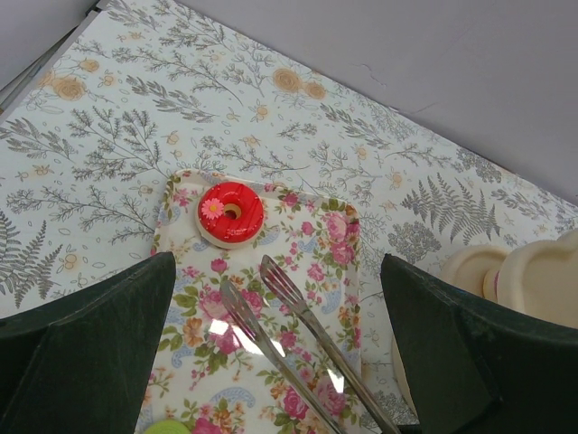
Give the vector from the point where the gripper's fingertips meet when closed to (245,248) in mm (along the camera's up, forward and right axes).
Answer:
(-11, 216, -36)

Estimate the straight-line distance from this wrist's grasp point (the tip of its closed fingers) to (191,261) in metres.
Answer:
0.215

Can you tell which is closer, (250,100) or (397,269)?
(397,269)

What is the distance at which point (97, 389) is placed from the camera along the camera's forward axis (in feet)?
0.290

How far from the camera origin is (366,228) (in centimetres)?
42.2

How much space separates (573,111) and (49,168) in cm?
59.2

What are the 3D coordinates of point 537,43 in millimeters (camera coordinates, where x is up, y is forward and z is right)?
(187, 371, 271)

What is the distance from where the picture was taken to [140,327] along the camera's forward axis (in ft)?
0.374

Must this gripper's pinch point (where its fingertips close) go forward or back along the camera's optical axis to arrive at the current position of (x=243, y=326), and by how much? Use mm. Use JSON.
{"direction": "forward", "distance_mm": 188}

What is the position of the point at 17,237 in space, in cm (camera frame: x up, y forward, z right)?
(-1.5, 31.2, -23.6)

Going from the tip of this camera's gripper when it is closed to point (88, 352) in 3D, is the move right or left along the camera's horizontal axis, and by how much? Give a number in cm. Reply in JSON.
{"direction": "left", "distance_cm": 4.5}

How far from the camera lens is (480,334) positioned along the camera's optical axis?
77mm

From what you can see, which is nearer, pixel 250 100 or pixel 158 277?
pixel 158 277

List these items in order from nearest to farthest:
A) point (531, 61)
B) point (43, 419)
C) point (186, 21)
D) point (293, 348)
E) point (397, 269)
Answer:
point (43, 419)
point (397, 269)
point (293, 348)
point (531, 61)
point (186, 21)

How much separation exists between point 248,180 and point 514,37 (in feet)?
1.057

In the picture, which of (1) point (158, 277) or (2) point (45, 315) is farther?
(1) point (158, 277)

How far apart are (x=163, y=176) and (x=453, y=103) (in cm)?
38.2

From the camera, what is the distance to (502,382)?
6.9 cm

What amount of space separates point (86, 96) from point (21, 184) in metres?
0.117

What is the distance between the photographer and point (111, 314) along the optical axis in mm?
95

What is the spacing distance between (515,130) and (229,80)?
38.7 cm

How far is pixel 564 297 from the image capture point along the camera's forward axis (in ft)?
0.978

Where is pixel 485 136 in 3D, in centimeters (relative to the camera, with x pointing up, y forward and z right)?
(11.9, 49.8, 28.9)

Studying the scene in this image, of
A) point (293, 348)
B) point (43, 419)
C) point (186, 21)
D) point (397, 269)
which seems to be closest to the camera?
point (43, 419)

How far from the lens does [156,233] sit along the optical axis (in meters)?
0.344

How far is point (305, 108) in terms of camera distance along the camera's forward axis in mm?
461

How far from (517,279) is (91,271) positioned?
0.364 metres
